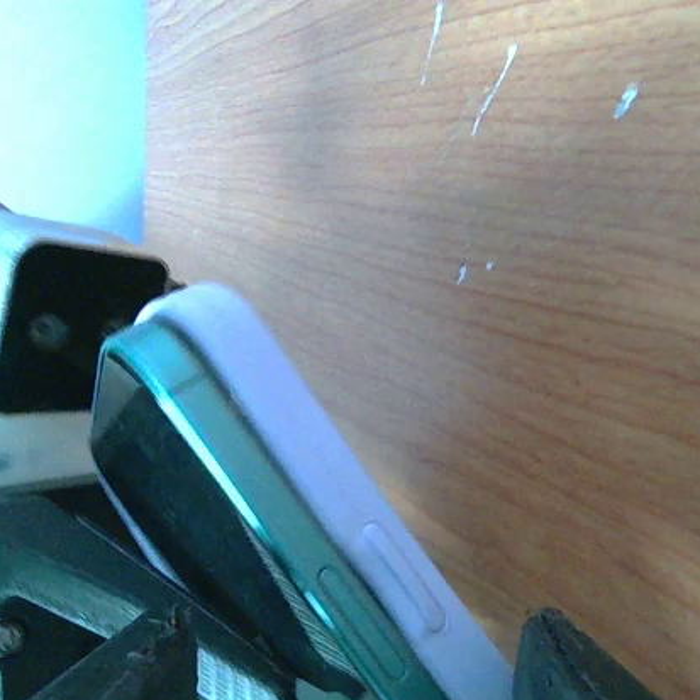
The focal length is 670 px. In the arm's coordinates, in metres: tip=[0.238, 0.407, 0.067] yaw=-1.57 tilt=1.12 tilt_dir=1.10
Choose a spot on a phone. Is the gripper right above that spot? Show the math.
Phone: at (199, 351)
Where the gripper would land: (461, 607)
Offset right in the image ≈ -0.014 m
Offset up in the image ≈ 0.041 m
Image right, in the arm's axes = (cos(yaw), sin(yaw)) = (cos(-1.57), sin(-1.57)) = (0.001, -1.000)
Image up, in the arm's axes = (-sin(yaw), cos(yaw)) = (1.000, 0.001)
Move = offset right · image right + offset up · image up = -0.014 · (0.001, -1.000) + 0.041 · (1.000, 0.001) = (0.041, 0.014) m
Target = tip + move = (0.238, 0.407) + (0.041, 0.014) = (0.279, 0.421) m
Length of the move = √(0.041² + 0.014²) = 0.043 m
Lined up (within 0.02 m)? 0.043 ≥ 0.02, so no
